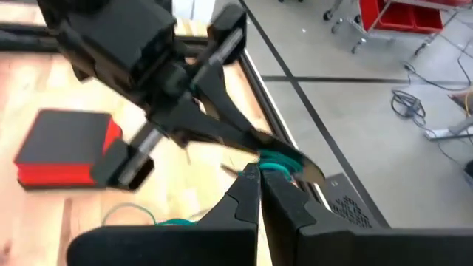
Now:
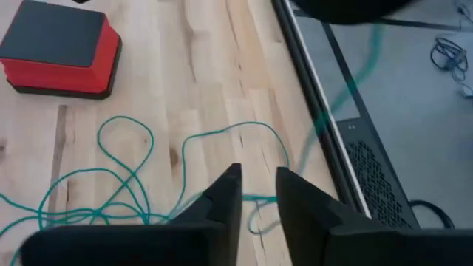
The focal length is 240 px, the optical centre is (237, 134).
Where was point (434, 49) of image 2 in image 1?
[393, 99]
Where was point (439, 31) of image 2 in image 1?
[393, 85]
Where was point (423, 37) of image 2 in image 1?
[381, 90]
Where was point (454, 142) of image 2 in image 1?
[431, 183]
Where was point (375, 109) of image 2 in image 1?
[354, 158]
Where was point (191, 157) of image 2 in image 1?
hidden
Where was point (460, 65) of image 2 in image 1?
[418, 112]
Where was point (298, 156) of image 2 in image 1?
hidden
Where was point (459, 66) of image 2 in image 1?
[417, 113]
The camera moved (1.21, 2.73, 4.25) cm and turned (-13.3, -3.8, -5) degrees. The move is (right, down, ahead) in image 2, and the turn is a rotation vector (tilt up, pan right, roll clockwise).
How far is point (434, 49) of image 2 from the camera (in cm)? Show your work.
Match in image 1: (393, 99)
Lens distortion: small
With the camera's turn undone = (393, 99) rotated by (13.3, 3.8, 5) degrees = (432, 52)
Shift in y = 52 - 49 = 3 px, too small to triangulate
Depth ≈ 194.9 cm
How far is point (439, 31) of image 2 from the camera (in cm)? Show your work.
Match in image 1: (393, 85)
Lens distortion: small
With the camera's turn undone = (393, 85) rotated by (13.3, 3.8, 5) degrees = (437, 36)
Shift in y = 36 - 31 = 5 px, too small to triangulate
Depth ≈ 209.2 cm
